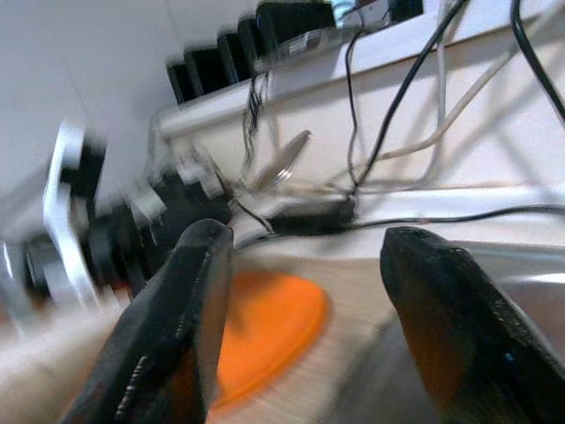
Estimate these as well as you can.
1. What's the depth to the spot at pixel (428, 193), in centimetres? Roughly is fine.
45 cm.
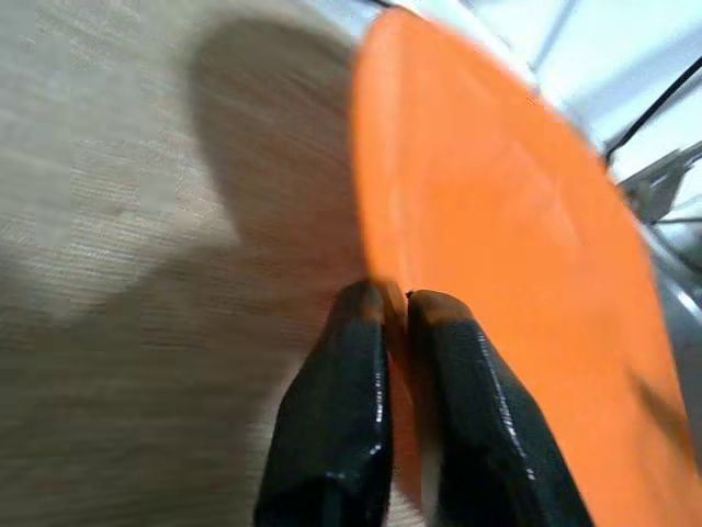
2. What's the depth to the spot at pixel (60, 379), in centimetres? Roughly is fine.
8 cm.
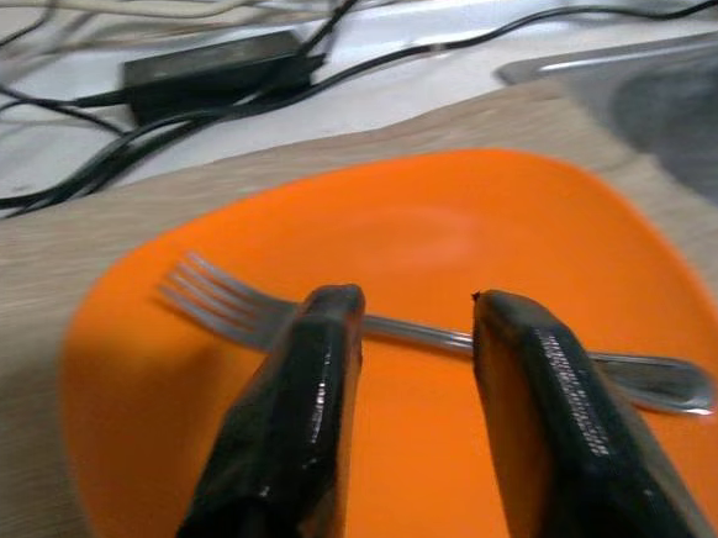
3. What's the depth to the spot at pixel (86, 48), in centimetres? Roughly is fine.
36 cm.
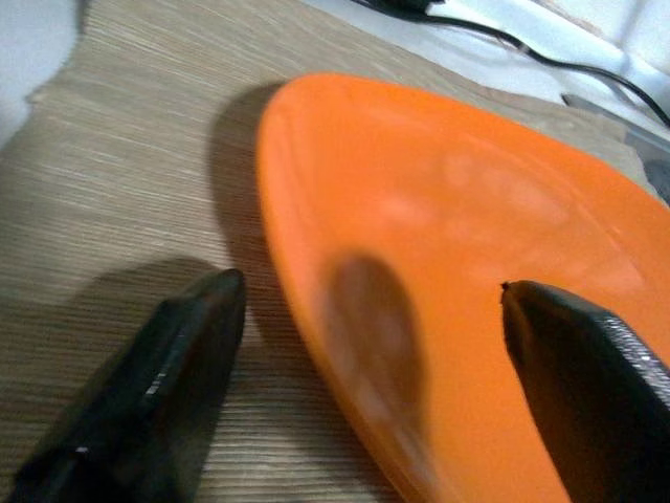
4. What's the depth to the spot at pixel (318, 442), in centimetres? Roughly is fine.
9 cm.
